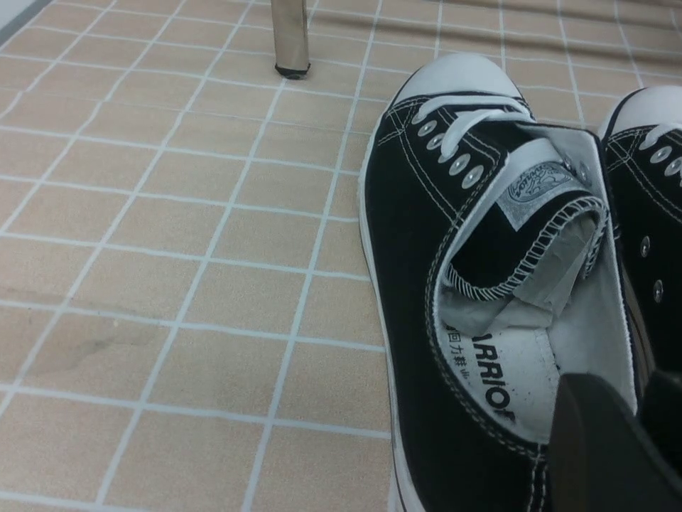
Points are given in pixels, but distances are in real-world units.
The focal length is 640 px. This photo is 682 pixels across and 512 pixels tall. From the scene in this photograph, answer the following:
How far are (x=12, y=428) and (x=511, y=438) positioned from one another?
7.41 inches

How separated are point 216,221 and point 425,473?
0.615ft

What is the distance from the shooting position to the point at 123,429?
0.812 ft

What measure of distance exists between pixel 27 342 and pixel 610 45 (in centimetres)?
44.1

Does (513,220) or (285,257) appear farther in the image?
(285,257)

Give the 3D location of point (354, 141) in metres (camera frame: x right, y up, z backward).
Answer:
(0.008, 0.068, -0.386)

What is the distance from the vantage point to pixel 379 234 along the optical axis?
0.272 meters

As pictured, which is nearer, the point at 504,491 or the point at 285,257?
the point at 504,491

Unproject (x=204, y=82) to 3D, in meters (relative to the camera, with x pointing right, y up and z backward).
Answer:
(-0.089, 0.114, -0.430)

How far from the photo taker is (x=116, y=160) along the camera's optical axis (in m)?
0.367

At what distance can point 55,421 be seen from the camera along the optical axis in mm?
250

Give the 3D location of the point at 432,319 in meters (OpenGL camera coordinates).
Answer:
(0.029, -0.020, -0.199)

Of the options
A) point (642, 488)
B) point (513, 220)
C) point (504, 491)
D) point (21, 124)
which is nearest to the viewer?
point (642, 488)

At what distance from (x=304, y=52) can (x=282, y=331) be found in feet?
0.721

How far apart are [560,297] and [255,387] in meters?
0.125

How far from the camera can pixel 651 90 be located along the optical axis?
1.084 ft

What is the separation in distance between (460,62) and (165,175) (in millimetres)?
170

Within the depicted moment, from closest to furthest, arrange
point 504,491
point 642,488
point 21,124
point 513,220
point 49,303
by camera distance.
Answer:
point 642,488
point 504,491
point 513,220
point 49,303
point 21,124

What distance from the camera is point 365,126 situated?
398 millimetres

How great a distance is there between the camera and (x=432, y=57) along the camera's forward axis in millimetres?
462

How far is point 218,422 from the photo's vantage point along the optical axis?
0.820ft

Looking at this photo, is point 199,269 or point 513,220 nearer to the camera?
point 513,220

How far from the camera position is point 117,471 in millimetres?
235
